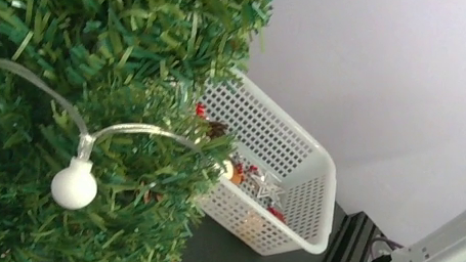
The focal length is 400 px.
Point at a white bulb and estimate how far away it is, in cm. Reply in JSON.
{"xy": [73, 184], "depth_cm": 14.5}
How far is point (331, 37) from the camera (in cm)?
82.9
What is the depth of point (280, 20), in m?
0.858
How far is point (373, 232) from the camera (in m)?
0.931
